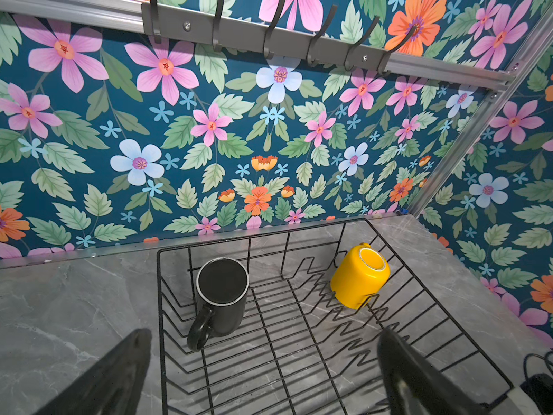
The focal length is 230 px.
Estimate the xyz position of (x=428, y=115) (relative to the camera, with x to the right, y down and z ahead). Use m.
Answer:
(0.383, -0.219, 0.613)

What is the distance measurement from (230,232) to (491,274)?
2.424 feet

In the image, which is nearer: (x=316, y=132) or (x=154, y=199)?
(x=154, y=199)

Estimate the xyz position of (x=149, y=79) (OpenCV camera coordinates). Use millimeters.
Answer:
(-197, -185, 352)

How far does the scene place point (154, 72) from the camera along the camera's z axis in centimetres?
34.8

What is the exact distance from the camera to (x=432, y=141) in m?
0.680

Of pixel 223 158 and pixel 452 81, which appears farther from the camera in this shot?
pixel 452 81

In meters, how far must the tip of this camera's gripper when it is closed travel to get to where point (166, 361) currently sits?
0.364

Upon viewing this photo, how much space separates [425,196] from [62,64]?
3.122 ft

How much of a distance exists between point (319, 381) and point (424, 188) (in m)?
0.677

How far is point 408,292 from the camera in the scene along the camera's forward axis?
1.869 feet

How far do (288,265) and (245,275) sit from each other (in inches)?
7.92

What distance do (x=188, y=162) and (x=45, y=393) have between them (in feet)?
1.272

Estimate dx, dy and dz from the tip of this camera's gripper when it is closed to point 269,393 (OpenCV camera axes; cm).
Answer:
(-0.7, 22.0, 26.6)

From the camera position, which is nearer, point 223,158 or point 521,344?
point 223,158

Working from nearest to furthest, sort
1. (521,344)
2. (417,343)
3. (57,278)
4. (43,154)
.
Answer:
(43,154), (57,278), (417,343), (521,344)

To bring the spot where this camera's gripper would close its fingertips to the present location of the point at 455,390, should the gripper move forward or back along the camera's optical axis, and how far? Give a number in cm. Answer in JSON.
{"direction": "back", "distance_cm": 2.8}

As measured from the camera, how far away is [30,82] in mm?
301

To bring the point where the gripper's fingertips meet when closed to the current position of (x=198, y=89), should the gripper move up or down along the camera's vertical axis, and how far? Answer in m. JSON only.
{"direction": "up", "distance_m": 0.238}

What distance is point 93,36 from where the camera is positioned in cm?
29.9

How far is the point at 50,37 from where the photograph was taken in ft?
0.932

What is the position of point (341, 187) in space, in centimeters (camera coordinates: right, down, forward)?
(18.2, -5.2, 66.8)

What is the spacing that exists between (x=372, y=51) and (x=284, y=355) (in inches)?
20.34

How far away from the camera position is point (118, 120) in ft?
1.208

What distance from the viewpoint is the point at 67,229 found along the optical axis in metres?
0.444

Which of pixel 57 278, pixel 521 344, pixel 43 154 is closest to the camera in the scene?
pixel 43 154

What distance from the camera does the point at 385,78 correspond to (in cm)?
50.3
